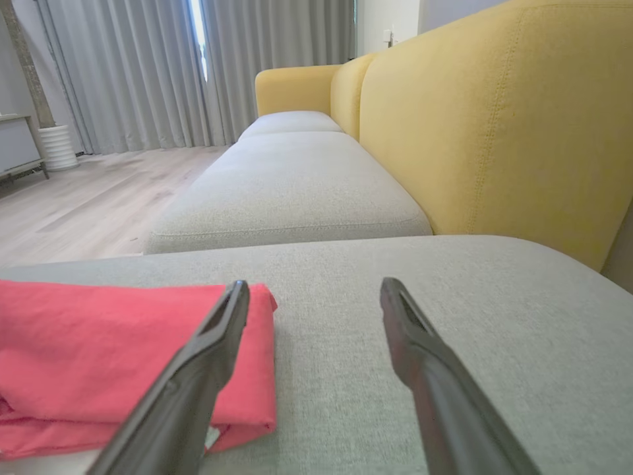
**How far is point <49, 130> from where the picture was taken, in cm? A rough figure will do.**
approximately 267 cm

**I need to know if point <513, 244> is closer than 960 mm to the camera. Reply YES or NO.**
YES

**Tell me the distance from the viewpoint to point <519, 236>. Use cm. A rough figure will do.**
approximately 56 cm

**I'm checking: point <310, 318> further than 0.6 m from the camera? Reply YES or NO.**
NO

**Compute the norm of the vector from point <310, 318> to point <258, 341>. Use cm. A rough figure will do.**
approximately 7 cm

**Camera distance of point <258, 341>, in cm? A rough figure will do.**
approximately 21 cm

